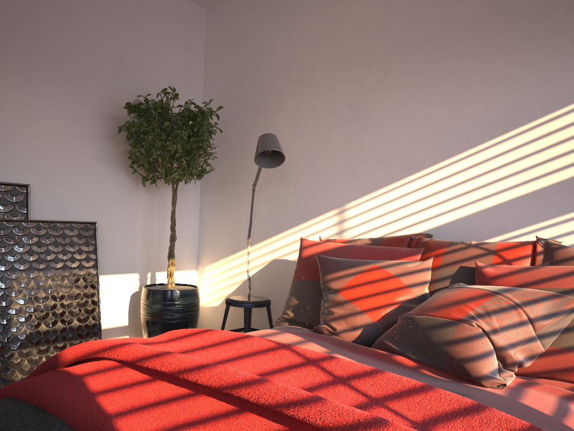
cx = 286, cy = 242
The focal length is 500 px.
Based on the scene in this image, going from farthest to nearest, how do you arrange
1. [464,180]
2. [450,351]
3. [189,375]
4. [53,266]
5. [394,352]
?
[53,266] > [464,180] > [394,352] > [450,351] > [189,375]

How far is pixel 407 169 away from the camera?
10.3 ft

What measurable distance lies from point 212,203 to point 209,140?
623 mm

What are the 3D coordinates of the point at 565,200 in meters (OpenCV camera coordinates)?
(1.44, -0.22, 2.57)

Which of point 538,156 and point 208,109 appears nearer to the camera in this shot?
point 538,156

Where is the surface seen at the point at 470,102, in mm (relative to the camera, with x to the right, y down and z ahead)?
(1067, -812, 2884)

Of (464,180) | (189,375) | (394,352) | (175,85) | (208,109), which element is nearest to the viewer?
(189,375)

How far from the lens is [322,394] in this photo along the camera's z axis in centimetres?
136

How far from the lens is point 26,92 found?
324 cm

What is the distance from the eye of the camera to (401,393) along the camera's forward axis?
134 cm

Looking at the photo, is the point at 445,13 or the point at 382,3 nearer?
the point at 445,13

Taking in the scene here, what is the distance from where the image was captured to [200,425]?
1278 millimetres

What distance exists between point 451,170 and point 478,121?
31cm

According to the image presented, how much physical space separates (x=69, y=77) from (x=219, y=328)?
2244 mm

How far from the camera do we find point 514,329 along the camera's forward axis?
184 cm

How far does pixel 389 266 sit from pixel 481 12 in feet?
5.19

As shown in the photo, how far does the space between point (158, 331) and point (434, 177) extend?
7.13ft

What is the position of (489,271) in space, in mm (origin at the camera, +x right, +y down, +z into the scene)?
(951, 134, 2330)

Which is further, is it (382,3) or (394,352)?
(382,3)

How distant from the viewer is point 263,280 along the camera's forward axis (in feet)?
12.9

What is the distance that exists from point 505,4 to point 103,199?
2925mm

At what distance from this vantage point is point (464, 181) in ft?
9.53

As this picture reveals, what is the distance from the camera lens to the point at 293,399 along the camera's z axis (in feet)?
3.84
